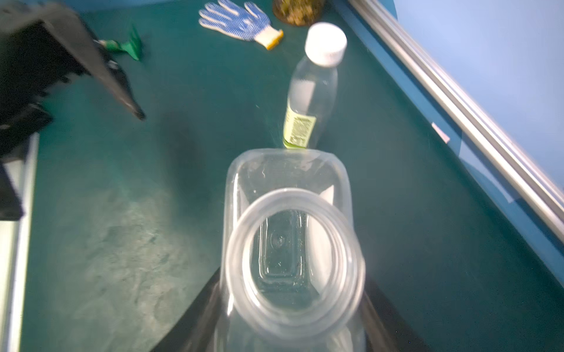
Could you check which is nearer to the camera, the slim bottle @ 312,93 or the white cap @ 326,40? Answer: the white cap
